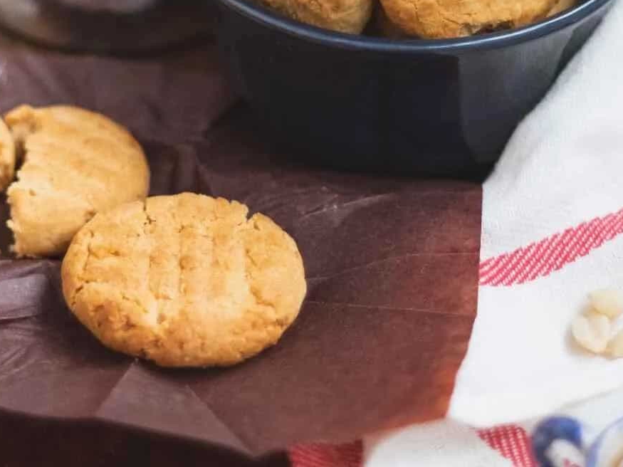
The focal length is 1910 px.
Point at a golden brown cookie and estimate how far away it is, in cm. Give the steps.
Position in the image: (185, 281)
Endpoints: (62, 273), (302, 287)
Size in the image = sqrt((302 - 62)^2 + (287 - 273)^2) = 240 px
Physical size ≈ 6.0 cm
Distance = focal length * physical size / size in the image = 1910 * 6.0 / 240 = 47.8 cm
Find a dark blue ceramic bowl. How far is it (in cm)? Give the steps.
Position in the image: (391, 75)
Endpoints: (219, 38), (552, 82)
Size in the image = sqrt((552 - 219)^2 + (82 - 38)^2) = 336 px
Physical size ≈ 9.0 cm
Distance = focal length * physical size / size in the image = 1910 * 9.0 / 336 = 51.2 cm
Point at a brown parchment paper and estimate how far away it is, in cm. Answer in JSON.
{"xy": [18, 319], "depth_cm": 49.4}
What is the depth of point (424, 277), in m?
0.490
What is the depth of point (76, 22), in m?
0.597
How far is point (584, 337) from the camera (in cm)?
47.4
